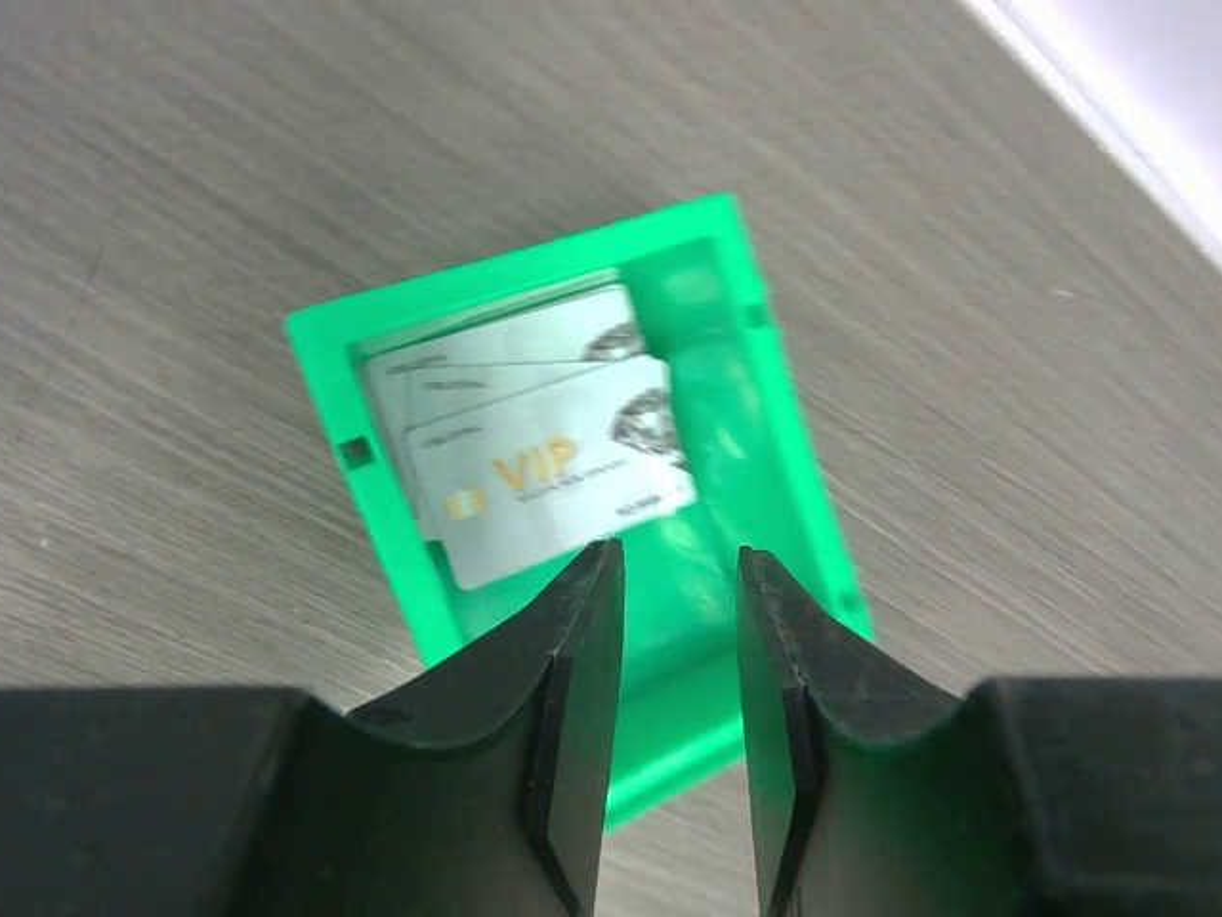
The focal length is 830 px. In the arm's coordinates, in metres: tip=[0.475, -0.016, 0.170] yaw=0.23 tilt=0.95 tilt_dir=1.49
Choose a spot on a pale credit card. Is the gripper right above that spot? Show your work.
Pale credit card: at (552, 467)
Where the gripper would land: (517, 523)
Error right in the image ≈ 0.012 m
Error up in the image ≈ 0.019 m
Image right, in the arm's axes = (cos(yaw), sin(yaw)) = (cos(0.23), sin(0.23)) = (0.974, 0.228)
Image up, in the arm's axes = (-sin(yaw), cos(yaw)) = (-0.228, 0.974)
Move = error right × image right + error up × image up = 0.012 × (0.974, 0.228) + 0.019 × (-0.228, 0.974) = (0.007, 0.021) m
Target = tip + move = (0.475, -0.016) + (0.007, 0.021) = (0.482, 0.005) m
Distance to move = √(0.007² + 0.021²) = 0.022 m
Lined up (within 0.02 m)? 0.022 ≥ 0.02, so no
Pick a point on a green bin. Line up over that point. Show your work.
Green bin: at (676, 253)
Where the gripper would land: (517, 523)
Error right in the image ≈ 0.032 m
Error up in the image ≈ 0.079 m
Image right, in the arm's axes = (cos(yaw), sin(yaw)) = (cos(0.23), sin(0.23)) = (0.974, 0.228)
Image up, in the arm's axes = (-sin(yaw), cos(yaw)) = (-0.228, 0.974)
Move = error right × image right + error up × image up = 0.032 × (0.974, 0.228) + 0.079 × (-0.228, 0.974) = (0.013, 0.084) m
Target = tip + move = (0.475, -0.016) + (0.013, 0.084) = (0.488, 0.068) m
Distance to move = √(0.013² + 0.084²) = 0.085 m
Lined up before moving (within 0.02 m)? 0.085 ≥ 0.02, so no
